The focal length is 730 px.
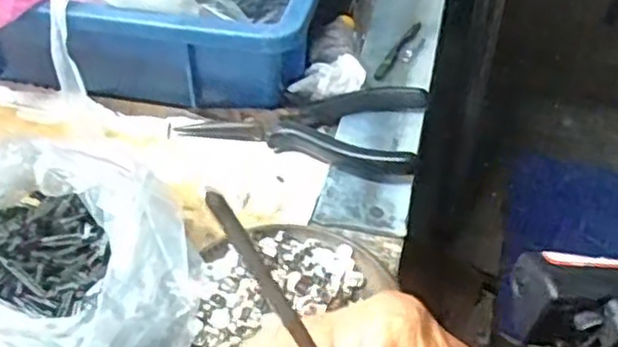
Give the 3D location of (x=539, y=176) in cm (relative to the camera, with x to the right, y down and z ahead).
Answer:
(37.7, 0.5, 120.9)

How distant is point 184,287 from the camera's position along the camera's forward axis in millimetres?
340

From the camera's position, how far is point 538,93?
1529 millimetres

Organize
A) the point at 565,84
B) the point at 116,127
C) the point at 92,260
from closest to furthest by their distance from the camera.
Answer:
1. the point at 92,260
2. the point at 116,127
3. the point at 565,84

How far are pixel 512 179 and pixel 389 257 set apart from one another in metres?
0.87

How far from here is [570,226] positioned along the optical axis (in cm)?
119.9

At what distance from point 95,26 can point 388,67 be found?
201 millimetres

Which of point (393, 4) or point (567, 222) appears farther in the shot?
point (567, 222)

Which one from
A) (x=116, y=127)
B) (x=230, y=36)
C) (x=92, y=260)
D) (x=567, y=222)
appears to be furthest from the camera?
(x=567, y=222)

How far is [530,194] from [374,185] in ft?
2.79

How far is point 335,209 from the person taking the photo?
415mm

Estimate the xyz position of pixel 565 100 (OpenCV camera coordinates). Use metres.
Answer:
(0.533, -0.152, 1.532)

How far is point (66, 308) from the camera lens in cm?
34.0

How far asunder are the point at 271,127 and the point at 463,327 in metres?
0.79

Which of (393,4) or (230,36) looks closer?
(230,36)

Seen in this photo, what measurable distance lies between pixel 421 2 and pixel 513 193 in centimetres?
69.7

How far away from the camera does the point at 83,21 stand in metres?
0.44

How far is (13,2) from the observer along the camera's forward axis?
16.84 inches

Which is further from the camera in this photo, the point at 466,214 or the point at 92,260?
the point at 466,214

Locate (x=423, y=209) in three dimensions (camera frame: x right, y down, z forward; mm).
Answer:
(190, 59, 1218)

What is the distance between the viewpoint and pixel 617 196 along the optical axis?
3.899 ft

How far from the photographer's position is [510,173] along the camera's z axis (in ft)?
3.98

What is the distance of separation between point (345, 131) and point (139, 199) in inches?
6.14
